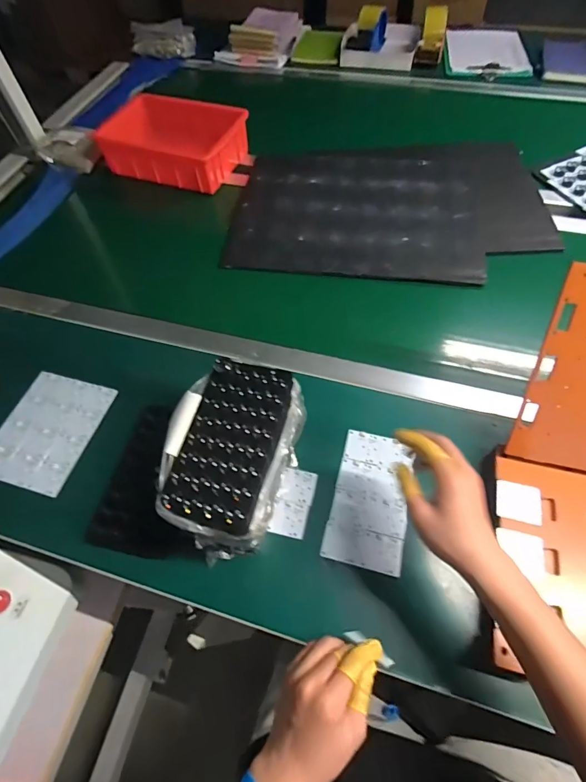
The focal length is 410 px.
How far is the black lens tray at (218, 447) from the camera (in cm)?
46.9
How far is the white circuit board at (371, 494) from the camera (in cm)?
54.2
